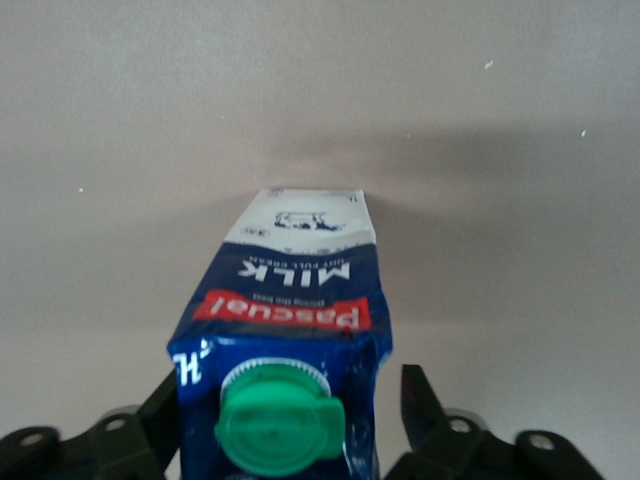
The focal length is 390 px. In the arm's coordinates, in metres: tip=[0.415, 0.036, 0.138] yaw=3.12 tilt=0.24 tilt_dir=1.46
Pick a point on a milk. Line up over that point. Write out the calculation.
Milk: at (291, 301)
Going straight down, the gripper lands at: (313, 263)
Error right in the image ≈ 0.000 m
Error up in the image ≈ 0.050 m, ignoring height (the point only appears below the landing spot because of the viewpoint)
Image right, in the arm's axes = (cos(yaw), sin(yaw)) = (cos(3.12), sin(3.12)) = (-1.000, 0.022)
Image up, in the arm's axes = (-sin(yaw), cos(yaw)) = (-0.022, -1.000)
Move = error right × image right + error up × image up = 0.000 × (-1.000, 0.022) + 0.050 × (-0.022, -1.000) = (-0.001, -0.050) m
Goal = tip + move = (0.415, 0.036) + (-0.001, -0.050) = (0.414, -0.014) m
Length of the move = √((-0.001)² + (-0.050)²) = 0.050 m
Lined up before moving (within 0.02 m)? 0.050 ≥ 0.02, so no
